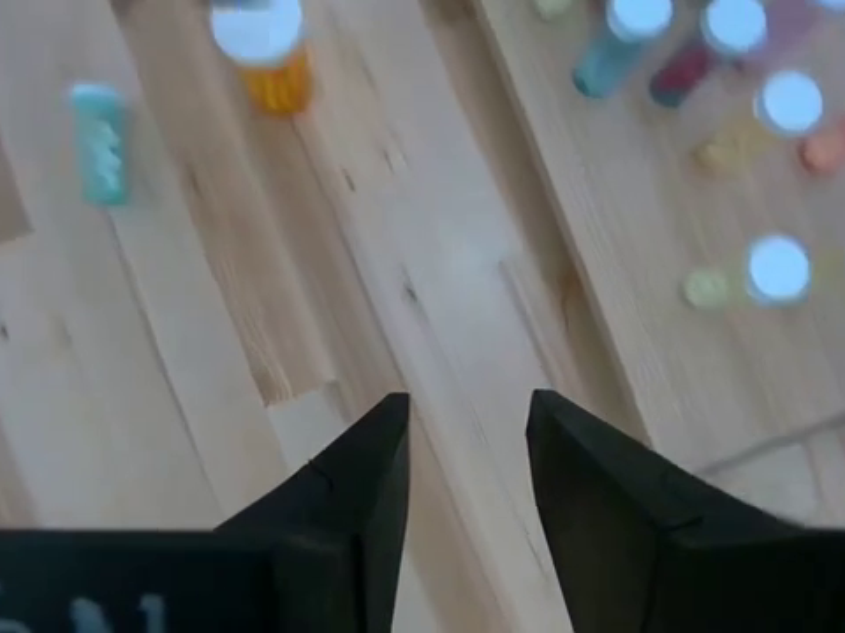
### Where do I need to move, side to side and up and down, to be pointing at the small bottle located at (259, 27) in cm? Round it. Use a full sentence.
To aim the arm at the small bottle located at (259, 27), jog it 9 cm to the left and 9 cm up.

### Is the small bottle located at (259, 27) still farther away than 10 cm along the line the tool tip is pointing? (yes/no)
yes

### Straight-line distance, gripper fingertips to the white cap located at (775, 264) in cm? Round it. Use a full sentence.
The gap between the jaw tips and the white cap located at (775, 264) is about 19 cm.

